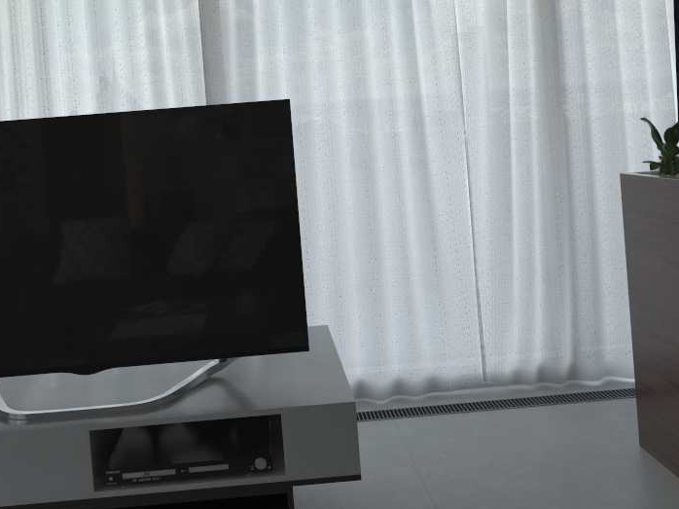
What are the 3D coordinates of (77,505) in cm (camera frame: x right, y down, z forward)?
(-66, 63, 223)

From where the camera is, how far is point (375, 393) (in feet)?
12.6

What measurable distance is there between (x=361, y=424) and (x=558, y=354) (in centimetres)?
95

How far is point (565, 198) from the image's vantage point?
3806 millimetres

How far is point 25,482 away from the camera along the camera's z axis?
2208 millimetres

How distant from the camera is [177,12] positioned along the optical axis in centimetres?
358

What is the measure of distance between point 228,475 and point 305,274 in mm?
1523

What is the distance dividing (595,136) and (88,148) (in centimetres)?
239

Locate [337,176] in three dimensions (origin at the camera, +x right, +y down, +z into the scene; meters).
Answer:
(-0.01, -0.34, 3.70)

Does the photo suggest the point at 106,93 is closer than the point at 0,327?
No

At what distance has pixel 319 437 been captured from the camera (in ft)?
7.43

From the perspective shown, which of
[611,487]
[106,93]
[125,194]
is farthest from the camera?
[106,93]

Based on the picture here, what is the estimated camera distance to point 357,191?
3.74 meters

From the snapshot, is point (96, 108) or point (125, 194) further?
point (96, 108)

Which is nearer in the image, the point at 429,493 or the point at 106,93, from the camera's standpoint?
the point at 429,493

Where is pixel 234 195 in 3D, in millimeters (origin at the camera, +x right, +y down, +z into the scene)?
(-289, -163, 2362)

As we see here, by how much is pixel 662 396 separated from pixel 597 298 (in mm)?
953

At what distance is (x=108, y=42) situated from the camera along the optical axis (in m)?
3.56

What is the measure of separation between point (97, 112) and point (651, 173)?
221 cm

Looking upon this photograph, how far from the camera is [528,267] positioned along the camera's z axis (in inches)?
151

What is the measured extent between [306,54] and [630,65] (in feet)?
4.68

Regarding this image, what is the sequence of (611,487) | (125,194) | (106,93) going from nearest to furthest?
1. (125,194)
2. (611,487)
3. (106,93)

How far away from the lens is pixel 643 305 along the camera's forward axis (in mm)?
3028
